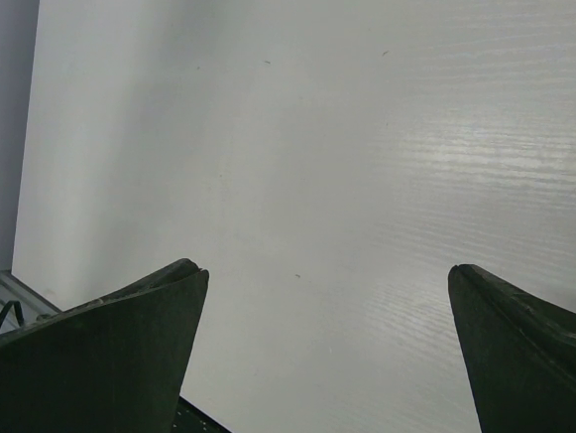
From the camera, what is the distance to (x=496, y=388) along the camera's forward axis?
4.05 inches

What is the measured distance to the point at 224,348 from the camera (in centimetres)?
36.9

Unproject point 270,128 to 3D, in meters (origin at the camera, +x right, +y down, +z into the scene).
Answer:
(-0.013, -0.069, 0.342)

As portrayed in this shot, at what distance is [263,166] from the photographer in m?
0.346

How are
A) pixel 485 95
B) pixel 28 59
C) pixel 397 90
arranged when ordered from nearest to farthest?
pixel 485 95 → pixel 397 90 → pixel 28 59

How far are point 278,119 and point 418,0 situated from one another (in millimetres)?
132

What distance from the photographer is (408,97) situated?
0.262m

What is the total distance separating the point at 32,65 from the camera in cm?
70.1

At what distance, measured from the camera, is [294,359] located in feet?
1.035

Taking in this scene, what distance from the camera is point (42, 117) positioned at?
65.2 centimetres

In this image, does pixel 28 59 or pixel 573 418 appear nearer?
pixel 573 418

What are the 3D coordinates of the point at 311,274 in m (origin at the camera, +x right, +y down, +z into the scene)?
(0.018, 0.042, 0.308)

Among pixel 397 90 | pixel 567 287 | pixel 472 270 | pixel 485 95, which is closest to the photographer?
pixel 472 270

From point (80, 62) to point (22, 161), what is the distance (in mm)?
243

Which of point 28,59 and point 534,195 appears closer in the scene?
point 534,195

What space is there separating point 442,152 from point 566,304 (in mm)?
106

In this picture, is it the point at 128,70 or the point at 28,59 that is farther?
the point at 28,59

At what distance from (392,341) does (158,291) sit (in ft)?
0.615

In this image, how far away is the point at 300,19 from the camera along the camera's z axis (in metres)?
0.326

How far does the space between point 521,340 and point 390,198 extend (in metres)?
0.184

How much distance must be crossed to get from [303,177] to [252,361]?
0.153 meters

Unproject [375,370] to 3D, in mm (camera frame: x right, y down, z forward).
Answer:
(57, 99, 270)

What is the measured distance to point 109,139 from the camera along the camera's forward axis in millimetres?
516
